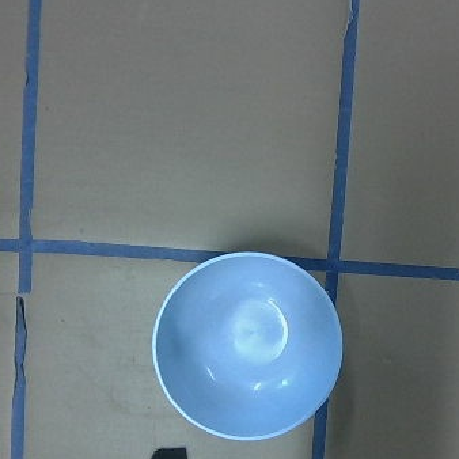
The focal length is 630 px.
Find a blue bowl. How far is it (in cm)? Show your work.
Location: (247, 344)
Edges: (154, 346), (341, 346)
Apparent size = 341 − 154 = 187 px
True size ≈ 13.5 cm
Distance from the camera = focal length × true size / apparent size = 630 × 13.5 / 187 = 45.5 cm
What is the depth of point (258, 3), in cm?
48.1
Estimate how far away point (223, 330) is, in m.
0.500
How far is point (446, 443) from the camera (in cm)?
51.3
